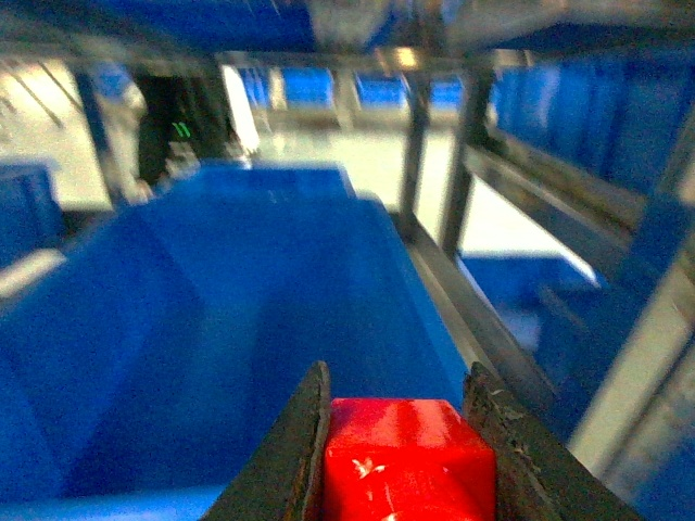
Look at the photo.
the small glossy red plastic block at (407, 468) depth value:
0.072 m.
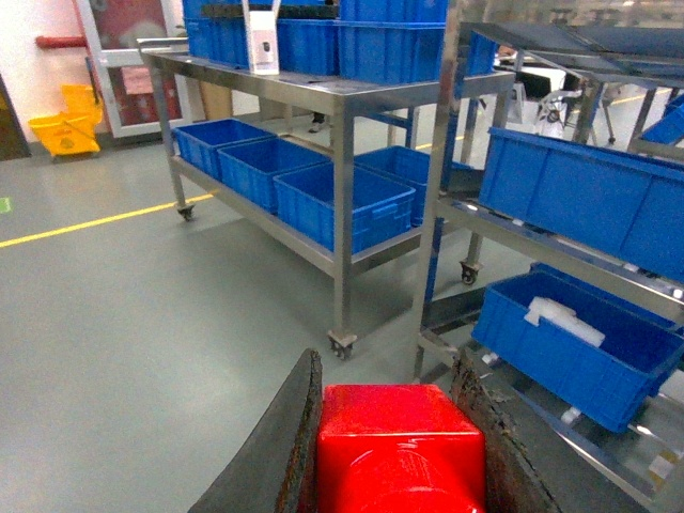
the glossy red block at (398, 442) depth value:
0.079 m.
